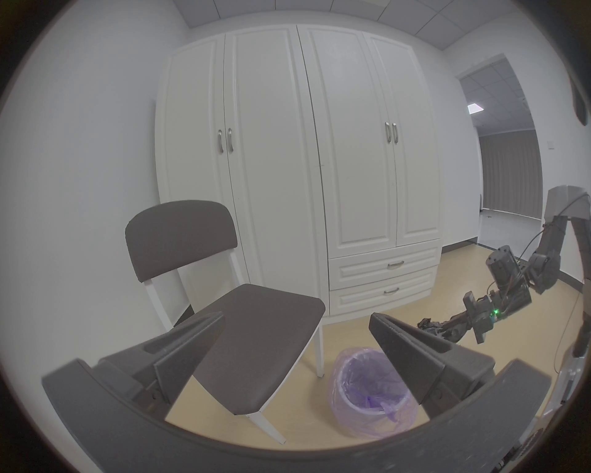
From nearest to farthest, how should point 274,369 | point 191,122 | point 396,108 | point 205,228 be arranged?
point 274,369
point 205,228
point 191,122
point 396,108

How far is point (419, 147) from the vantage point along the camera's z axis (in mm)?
659

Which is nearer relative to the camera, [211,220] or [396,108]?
[211,220]

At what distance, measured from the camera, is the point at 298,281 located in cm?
78.9

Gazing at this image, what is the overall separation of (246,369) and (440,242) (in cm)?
118.4

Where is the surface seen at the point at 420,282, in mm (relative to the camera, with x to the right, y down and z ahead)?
(824, 299, 864)

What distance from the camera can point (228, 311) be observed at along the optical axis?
0.459 meters

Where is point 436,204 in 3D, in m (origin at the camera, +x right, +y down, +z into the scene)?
(0.840, -0.200, 0.745)

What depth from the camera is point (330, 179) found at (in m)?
0.679

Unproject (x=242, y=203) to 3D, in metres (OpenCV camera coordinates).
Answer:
(-0.230, -0.152, 0.674)

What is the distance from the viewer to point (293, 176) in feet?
2.183

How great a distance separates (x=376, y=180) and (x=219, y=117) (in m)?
0.787

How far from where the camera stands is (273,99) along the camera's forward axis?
1.869 ft

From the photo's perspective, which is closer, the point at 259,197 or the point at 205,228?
the point at 205,228

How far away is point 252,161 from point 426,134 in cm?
95.7

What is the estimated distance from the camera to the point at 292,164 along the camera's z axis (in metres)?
0.652

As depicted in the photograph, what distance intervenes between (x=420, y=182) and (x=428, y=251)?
0.423 meters

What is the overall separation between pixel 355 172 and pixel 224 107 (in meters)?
0.674

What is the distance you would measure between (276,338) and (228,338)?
12.4 cm

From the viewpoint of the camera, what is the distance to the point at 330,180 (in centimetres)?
68.0

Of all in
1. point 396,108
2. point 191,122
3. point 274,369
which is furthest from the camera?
point 396,108

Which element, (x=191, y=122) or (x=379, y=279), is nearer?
(x=191, y=122)

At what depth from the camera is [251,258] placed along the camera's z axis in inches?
29.16
